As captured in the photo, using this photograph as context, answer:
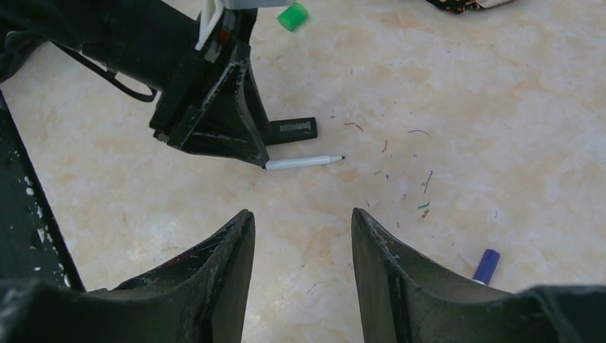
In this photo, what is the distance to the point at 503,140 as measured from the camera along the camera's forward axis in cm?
33.7

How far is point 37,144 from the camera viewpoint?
0.431 metres

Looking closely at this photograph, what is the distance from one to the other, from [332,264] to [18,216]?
353mm

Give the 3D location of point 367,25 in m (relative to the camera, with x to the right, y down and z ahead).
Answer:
(0.078, -0.177, 0.418)

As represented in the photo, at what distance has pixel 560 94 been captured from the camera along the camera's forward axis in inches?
13.61

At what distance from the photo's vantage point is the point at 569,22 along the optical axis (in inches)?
14.79

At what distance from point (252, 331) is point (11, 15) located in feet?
0.927

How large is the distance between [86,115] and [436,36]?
432 mm

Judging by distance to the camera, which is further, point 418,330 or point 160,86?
point 160,86

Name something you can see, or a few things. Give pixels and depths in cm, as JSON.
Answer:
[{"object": "green cap", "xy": [292, 16], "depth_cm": 42.6}, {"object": "black marker", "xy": [302, 162], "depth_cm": 35.7}, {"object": "purple cap", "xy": [485, 265], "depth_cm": 29.1}]

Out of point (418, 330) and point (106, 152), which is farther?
point (106, 152)

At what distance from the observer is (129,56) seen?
0.222m

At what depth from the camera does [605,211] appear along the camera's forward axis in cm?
29.9

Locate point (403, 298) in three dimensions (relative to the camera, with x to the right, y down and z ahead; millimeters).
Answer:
(21, 26, 70)

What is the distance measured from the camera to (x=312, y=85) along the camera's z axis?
0.398 m

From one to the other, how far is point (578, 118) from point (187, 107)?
365 millimetres

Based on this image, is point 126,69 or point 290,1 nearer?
point 290,1

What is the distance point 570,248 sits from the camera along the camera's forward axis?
0.292 metres
